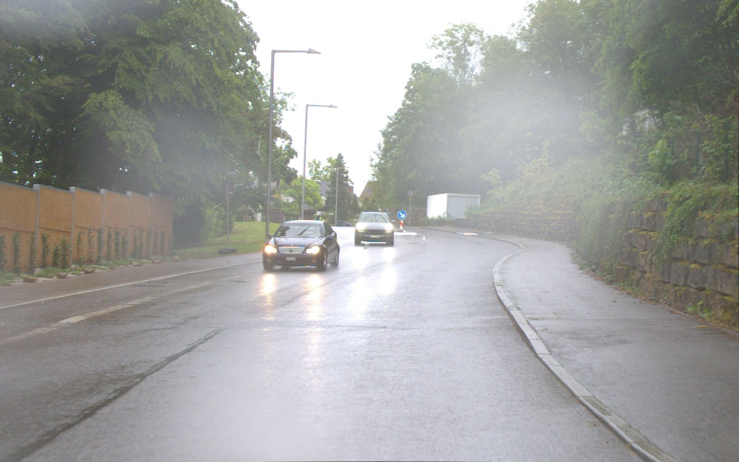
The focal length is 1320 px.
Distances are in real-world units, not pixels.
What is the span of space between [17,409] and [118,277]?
1887 cm

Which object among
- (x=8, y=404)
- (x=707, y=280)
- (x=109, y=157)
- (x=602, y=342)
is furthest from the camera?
(x=109, y=157)

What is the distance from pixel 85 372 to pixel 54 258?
16800mm

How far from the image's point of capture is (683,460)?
813cm

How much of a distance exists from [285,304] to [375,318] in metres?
3.13

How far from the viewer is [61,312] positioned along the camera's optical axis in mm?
19673

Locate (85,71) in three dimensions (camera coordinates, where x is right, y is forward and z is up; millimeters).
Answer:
(-8657, 40544, 4732)

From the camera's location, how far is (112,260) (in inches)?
1312

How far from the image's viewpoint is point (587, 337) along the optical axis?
51.0 feet

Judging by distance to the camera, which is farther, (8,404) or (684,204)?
(684,204)

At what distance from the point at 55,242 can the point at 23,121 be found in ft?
43.0

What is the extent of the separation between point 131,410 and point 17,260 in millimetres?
17029

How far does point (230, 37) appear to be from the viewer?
1525 inches

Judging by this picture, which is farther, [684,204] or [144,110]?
[144,110]

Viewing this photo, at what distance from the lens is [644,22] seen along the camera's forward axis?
162 feet

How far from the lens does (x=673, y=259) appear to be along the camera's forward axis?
21692 millimetres

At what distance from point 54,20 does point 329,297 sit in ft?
44.5

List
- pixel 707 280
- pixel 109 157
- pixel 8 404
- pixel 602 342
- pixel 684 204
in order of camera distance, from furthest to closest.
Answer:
1. pixel 109 157
2. pixel 684 204
3. pixel 707 280
4. pixel 602 342
5. pixel 8 404

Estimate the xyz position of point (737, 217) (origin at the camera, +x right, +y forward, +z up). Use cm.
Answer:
(506, 1800, 12)

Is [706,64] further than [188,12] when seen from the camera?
Yes

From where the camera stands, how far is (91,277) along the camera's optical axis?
28.3 meters

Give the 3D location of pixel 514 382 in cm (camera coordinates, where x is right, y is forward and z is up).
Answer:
(137, 1232, -145)

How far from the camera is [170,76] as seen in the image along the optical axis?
3709cm
